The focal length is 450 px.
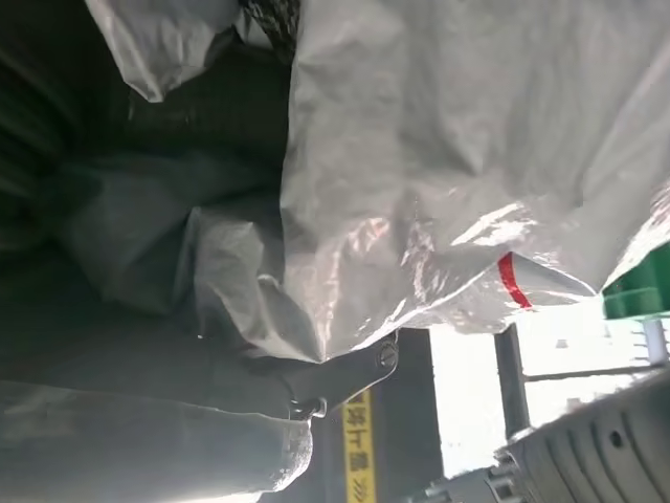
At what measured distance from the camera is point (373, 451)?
309mm

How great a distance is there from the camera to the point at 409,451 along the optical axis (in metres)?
0.31

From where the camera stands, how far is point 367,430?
0.31m

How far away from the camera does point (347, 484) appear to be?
301 mm

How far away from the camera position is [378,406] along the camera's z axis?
1.043 feet
